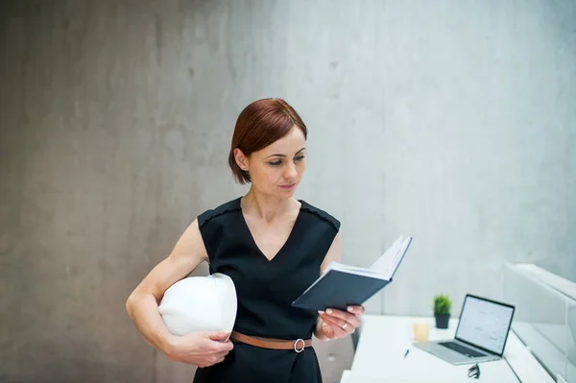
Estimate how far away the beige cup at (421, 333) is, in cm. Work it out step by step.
Edge pixels: (421, 322), (421, 341)
Actual size ≈ 8.9 cm
Apparent size = 341 - 322 = 19 px
Focal length ≈ 600 px
Distance from the camera = focal length · actual size / apparent size = 600 · 8.9 / 19 = 281.1 cm
